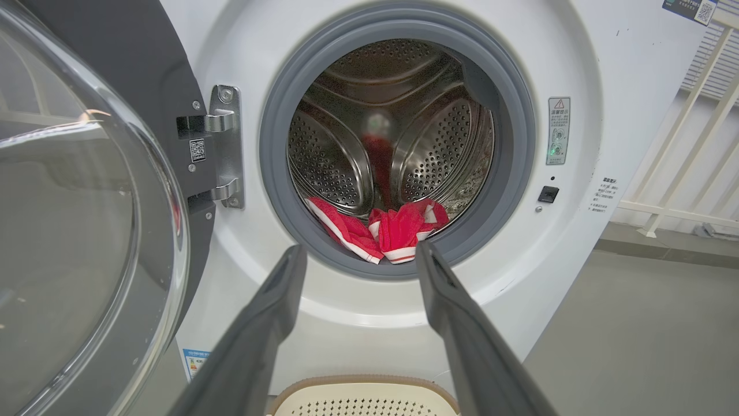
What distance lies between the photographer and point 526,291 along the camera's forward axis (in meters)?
0.41

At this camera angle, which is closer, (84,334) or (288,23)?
(84,334)

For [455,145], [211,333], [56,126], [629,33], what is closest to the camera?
[56,126]

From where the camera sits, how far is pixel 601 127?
0.31 metres

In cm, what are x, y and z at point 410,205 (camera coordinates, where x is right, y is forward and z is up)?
(7.2, 47.3, -0.6)

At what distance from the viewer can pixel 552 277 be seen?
0.40 metres

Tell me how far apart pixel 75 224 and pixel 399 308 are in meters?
0.38

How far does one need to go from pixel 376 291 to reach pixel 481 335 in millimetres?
375

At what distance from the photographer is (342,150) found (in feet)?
2.11

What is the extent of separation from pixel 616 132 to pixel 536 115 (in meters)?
0.09

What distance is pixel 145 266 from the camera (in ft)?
0.67

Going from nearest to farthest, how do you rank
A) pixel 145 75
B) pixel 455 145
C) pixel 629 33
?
pixel 145 75, pixel 629 33, pixel 455 145

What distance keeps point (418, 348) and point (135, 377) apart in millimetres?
378

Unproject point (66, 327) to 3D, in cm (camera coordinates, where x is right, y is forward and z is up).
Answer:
(-21.3, 18.7, -8.9)

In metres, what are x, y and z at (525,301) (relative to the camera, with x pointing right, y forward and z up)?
(0.235, 0.417, -0.149)

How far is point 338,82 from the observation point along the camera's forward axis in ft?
1.92

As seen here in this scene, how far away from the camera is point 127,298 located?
21.2cm

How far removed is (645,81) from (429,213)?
32.0 cm

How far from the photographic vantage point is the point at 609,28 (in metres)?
0.27

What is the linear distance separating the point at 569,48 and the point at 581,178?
0.509 feet

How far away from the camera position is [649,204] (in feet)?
4.02

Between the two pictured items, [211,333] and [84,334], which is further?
[211,333]

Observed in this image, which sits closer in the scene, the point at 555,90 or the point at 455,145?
the point at 555,90
